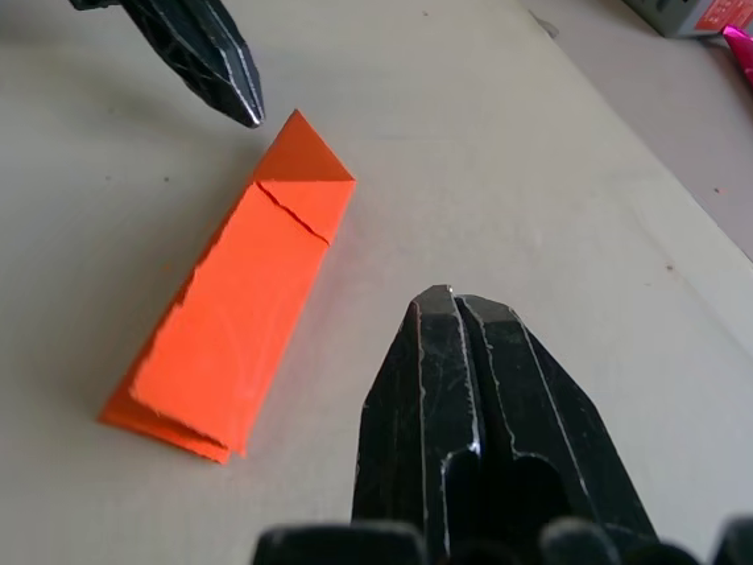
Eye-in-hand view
how long the orange paper is? I need it in centimeters. Format: JSON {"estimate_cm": 11.6}
How far does the orange paper lie from the point of view of this shot? I need it in centimeters. Format: JSON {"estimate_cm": 14.0}
